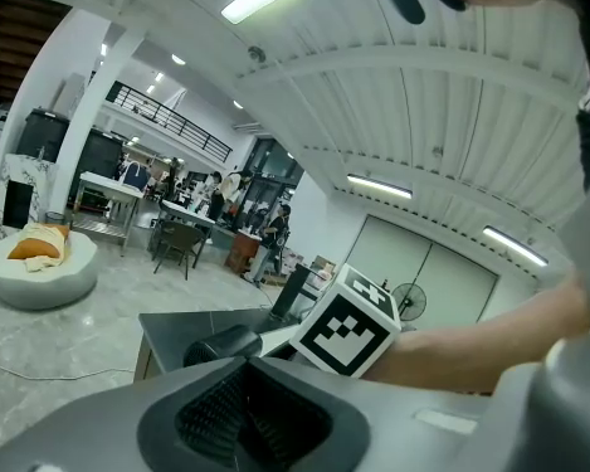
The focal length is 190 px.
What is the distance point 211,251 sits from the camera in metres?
3.225

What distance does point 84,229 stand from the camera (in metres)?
1.320

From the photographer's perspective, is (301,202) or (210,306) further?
(301,202)

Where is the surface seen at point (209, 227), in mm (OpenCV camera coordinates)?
(-1208, -151, 2538)

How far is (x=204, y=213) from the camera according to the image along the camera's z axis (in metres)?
2.696

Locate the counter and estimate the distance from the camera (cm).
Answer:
(172, 327), 26.4 cm

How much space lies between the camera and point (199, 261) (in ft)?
9.494

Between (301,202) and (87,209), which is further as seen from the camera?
(301,202)

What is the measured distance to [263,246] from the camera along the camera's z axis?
3.187 m

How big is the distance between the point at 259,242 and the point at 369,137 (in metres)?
2.448

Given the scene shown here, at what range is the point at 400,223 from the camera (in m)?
4.679

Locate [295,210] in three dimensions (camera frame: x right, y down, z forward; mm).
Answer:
(8, -766, 5864)

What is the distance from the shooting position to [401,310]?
4.001 m

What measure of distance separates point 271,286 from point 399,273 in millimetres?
3088

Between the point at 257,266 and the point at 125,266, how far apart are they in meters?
2.064

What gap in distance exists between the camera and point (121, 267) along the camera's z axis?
142.5 centimetres

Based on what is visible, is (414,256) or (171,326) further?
(414,256)

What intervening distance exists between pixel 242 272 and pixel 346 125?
9.858 ft
